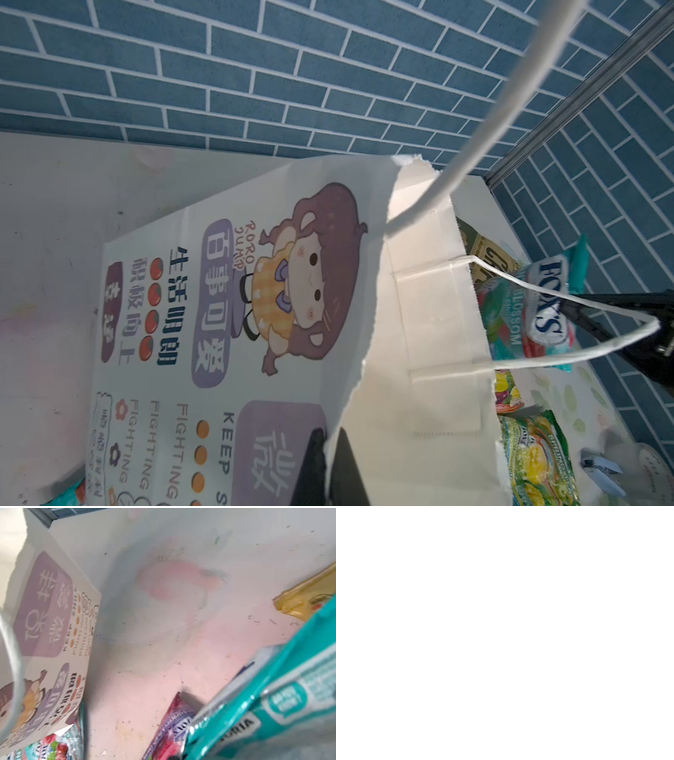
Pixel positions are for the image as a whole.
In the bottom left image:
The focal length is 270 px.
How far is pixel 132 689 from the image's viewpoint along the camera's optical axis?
0.41 metres

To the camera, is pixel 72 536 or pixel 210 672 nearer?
pixel 210 672

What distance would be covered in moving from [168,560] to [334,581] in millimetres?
273

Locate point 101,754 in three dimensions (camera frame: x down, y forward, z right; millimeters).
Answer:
(159, 398, -93)

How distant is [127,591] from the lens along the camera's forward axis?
493 mm

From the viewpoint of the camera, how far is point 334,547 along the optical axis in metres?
0.33

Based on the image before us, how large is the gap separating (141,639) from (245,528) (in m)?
0.23

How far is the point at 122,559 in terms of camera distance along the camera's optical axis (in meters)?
0.53

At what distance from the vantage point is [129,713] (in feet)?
1.30

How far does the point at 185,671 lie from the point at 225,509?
26.6cm

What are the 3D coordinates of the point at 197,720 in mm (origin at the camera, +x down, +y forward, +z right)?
(27, 93, 10)

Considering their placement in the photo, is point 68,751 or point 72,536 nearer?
point 68,751

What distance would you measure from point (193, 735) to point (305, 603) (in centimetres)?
24.0

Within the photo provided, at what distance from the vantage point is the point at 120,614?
48.0 cm

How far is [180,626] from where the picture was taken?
40.5cm

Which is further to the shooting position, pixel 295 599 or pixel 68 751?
pixel 68 751

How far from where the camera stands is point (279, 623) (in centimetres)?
33.4

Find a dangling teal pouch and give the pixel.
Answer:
[286,704]
